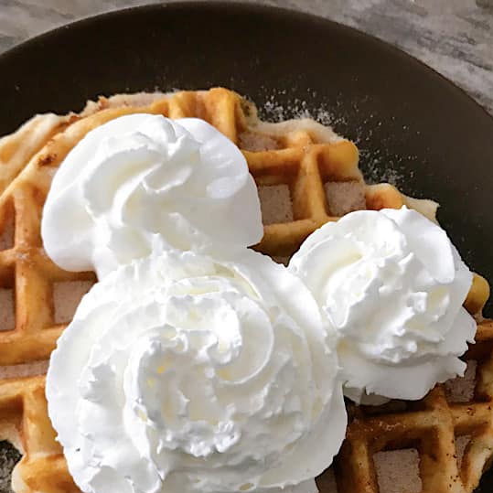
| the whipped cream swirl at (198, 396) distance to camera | 13.6 in |
